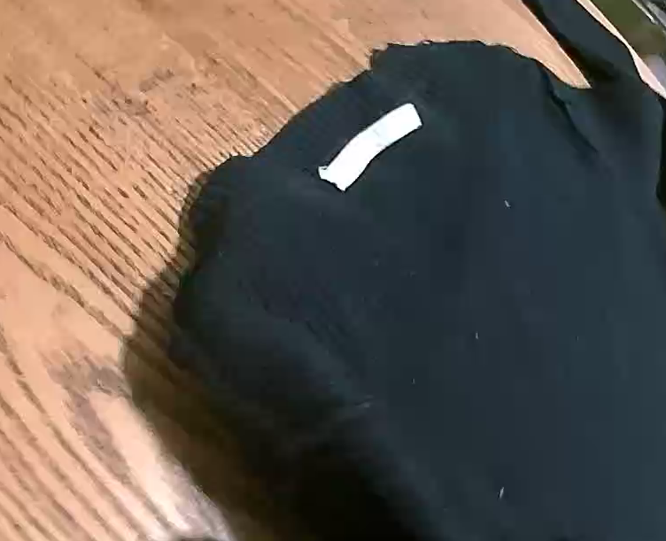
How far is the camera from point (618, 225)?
26.4 centimetres

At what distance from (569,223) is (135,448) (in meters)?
0.208

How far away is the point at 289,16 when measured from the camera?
223 mm

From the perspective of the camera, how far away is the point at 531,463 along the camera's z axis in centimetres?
17.1

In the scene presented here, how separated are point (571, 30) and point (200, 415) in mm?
378

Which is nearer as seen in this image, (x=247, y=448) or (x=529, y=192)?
(x=247, y=448)

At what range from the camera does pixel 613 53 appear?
0.358 meters

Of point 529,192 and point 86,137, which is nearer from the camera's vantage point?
point 86,137

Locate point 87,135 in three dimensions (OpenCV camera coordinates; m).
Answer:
(-0.077, -0.047, 0.158)

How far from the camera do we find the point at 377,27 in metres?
0.246

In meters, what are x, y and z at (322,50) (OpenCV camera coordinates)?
(-0.005, -0.096, 0.220)

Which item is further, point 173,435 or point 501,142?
point 501,142

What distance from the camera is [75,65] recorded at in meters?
0.168

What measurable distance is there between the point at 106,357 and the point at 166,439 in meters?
0.027

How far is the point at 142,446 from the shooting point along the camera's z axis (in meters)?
0.126

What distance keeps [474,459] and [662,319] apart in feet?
0.545

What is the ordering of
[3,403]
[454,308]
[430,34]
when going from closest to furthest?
[3,403], [454,308], [430,34]

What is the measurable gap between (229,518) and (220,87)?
0.477ft

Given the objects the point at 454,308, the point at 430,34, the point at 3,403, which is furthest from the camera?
the point at 430,34

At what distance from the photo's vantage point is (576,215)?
246mm

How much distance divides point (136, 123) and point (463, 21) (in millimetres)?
206

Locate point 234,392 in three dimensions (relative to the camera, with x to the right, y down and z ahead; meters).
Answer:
(-0.024, 0.028, 0.125)

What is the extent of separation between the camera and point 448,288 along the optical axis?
18.4 centimetres
